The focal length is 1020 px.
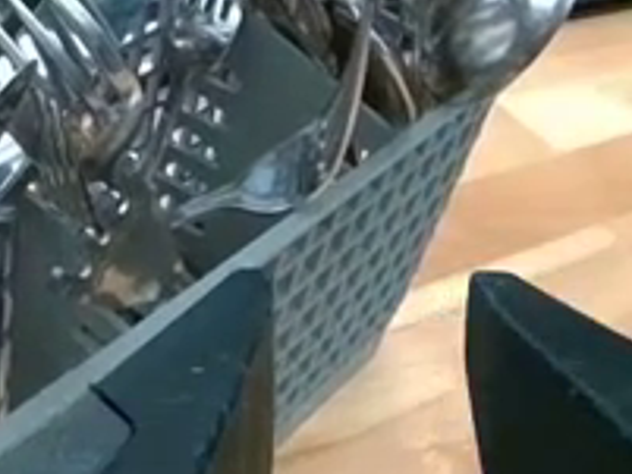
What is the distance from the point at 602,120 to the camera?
549 mm

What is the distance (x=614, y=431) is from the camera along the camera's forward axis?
0.247 feet

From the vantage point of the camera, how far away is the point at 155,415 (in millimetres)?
74

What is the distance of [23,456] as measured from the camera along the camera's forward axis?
67 millimetres

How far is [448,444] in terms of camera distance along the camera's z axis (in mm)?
363

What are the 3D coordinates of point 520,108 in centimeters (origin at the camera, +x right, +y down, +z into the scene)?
(10.6, -6.9, 54.0)

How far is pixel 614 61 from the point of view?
60.6 centimetres

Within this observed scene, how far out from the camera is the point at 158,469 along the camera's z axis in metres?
0.066

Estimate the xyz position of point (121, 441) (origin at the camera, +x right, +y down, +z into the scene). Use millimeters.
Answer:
(-13, 14, 69)

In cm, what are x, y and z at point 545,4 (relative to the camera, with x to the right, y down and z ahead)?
(5.8, -5.9, 25.8)

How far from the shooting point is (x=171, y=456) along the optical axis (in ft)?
0.224

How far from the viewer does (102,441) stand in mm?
69
